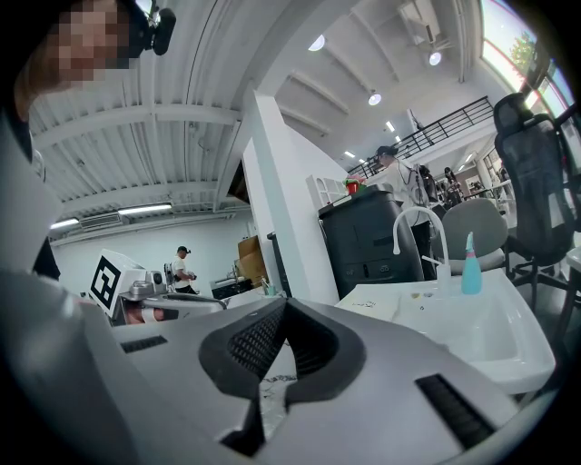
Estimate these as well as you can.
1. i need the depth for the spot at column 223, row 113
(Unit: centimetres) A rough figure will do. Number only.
129
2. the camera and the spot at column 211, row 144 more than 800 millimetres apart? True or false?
true
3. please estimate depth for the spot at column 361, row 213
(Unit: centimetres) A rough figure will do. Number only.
78
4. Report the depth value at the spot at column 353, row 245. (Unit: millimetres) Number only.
838
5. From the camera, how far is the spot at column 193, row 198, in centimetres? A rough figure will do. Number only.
312
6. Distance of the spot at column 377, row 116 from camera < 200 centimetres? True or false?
false
